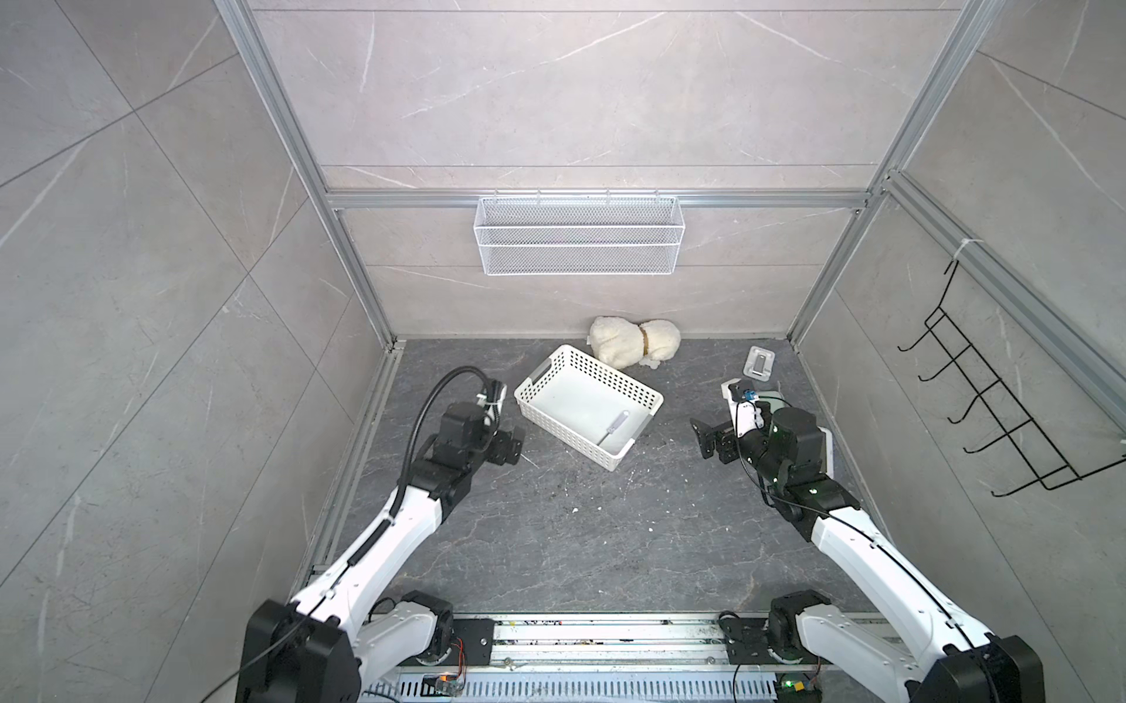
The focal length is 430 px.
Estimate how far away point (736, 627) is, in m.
0.764
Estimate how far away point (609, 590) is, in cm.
80.9
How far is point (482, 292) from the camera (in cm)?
116.3
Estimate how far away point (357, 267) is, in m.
1.055
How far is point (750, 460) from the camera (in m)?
0.693
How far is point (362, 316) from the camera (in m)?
1.156
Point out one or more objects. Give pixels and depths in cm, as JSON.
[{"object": "cream plush toy", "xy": [620, 343], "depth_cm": 108.8}, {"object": "small clear plastic case", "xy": [760, 359], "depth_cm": 116.2}]
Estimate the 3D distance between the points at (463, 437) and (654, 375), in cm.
65.3
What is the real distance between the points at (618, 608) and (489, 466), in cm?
40.1
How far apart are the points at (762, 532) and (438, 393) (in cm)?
71.4
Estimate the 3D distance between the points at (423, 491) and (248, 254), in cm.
54.6
